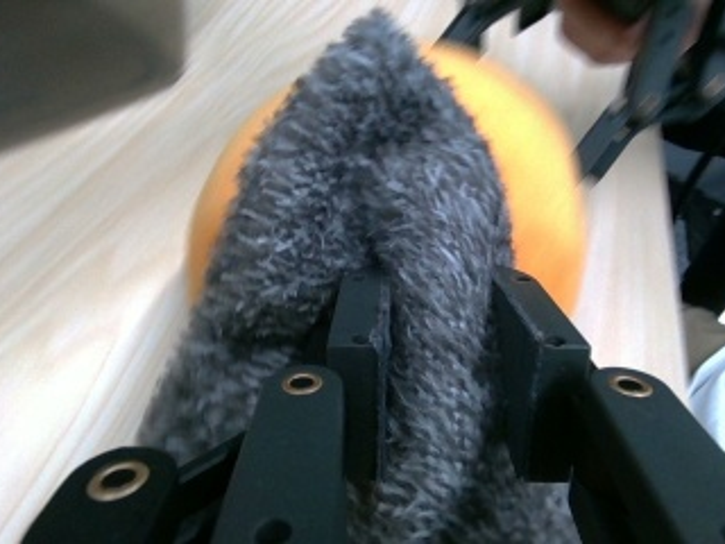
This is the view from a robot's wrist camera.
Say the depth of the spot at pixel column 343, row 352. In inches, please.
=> About 2.9 in
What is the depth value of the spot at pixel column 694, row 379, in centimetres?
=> About 32.2 cm
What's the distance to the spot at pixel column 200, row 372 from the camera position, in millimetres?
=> About 96 mm
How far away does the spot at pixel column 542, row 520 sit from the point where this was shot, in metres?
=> About 0.084 m
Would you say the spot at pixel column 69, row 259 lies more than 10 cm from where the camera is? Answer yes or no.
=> Yes
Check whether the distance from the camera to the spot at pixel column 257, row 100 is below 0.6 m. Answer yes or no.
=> Yes
